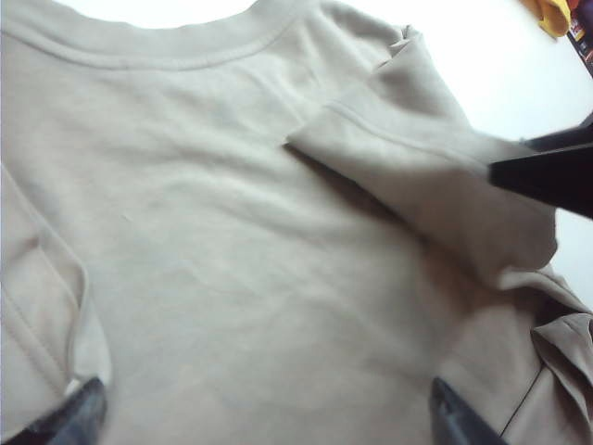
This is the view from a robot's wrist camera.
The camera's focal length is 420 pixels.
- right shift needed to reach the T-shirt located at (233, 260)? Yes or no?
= No
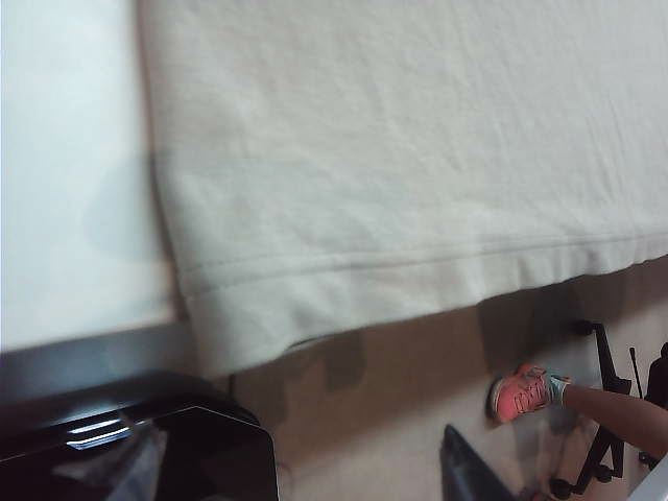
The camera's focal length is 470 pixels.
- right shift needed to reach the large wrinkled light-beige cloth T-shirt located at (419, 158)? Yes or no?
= Yes
